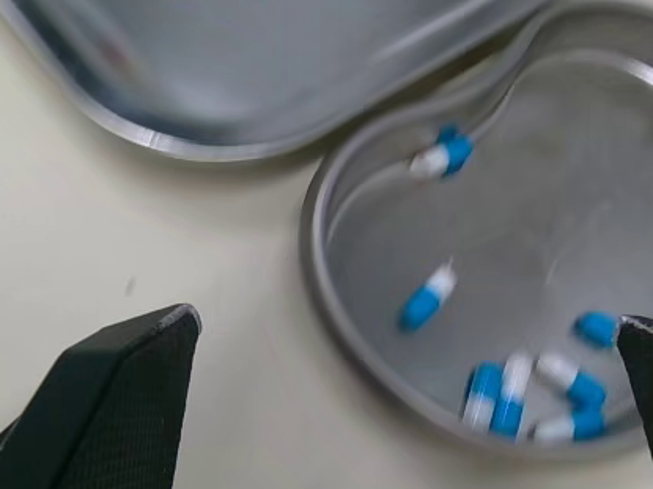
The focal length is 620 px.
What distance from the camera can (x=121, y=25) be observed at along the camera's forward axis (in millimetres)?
202

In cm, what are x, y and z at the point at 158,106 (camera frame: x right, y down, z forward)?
(-4.9, -4.0, 18.6)

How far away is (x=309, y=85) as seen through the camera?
0.655 ft

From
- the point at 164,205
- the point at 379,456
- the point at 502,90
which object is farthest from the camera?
the point at 502,90

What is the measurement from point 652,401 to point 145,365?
0.073 meters

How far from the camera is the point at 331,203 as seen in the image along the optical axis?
0.557ft

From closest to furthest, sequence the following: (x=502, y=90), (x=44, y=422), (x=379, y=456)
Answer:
(x=44, y=422) < (x=379, y=456) < (x=502, y=90)

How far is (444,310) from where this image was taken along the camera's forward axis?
179mm

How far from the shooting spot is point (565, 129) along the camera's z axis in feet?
0.700

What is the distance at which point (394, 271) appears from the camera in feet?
0.598

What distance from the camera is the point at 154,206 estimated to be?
17.7 cm

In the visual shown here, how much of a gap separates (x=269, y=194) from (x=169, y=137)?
37mm

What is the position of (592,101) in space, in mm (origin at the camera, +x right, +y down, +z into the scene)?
(96, -51, 219)

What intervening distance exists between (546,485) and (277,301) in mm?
88

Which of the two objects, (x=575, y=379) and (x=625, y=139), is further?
(x=625, y=139)

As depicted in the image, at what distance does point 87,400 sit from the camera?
6.6 cm

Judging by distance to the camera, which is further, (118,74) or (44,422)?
(118,74)

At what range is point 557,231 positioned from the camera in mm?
197

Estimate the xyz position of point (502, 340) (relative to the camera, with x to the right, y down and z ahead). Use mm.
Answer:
(52, 28, 177)

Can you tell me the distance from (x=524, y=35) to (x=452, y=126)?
0.039 m

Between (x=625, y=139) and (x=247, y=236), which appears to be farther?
(x=625, y=139)

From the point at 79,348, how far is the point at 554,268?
0.504 ft

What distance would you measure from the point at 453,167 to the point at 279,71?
0.209ft
